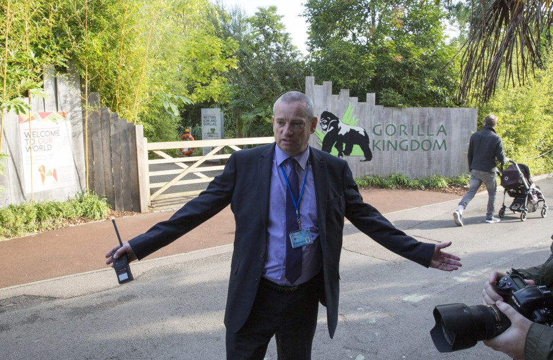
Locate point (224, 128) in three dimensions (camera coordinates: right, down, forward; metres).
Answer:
(-2.68, -2.65, 23.84)

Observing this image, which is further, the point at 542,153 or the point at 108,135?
the point at 542,153

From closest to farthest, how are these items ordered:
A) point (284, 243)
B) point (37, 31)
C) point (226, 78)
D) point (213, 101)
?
point (284, 243), point (37, 31), point (226, 78), point (213, 101)

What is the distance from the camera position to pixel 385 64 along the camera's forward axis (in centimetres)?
1448

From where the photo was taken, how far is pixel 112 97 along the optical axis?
9852mm

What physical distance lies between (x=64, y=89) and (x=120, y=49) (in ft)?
4.45

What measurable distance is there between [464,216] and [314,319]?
7810 mm

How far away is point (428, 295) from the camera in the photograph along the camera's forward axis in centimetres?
534

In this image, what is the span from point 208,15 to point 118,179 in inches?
727

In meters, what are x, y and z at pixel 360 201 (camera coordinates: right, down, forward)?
(0.55, 0.14, 3.01)

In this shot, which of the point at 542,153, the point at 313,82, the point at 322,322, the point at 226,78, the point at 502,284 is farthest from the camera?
the point at 226,78

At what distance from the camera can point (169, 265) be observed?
6.58 meters

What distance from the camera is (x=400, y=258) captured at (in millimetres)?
6855

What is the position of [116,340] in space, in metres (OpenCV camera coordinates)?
(-1.50, 1.50, 4.29)

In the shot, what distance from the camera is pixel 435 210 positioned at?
10.4 metres

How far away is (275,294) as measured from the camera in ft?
8.73

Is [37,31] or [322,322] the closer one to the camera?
[322,322]

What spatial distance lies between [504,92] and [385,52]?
13.2 ft

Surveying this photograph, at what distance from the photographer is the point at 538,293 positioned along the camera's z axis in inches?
77.2

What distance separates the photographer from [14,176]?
8.09 metres

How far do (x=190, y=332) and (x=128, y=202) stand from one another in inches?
231

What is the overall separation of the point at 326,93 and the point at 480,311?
37.7ft
